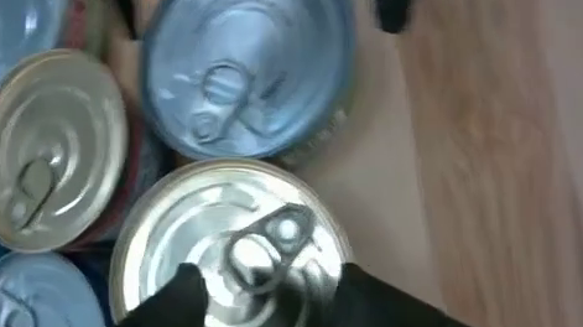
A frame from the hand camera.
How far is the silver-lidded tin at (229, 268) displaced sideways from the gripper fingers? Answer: Maybe 0.011 meters left.
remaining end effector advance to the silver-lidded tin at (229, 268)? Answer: Roughly 0.020 meters.
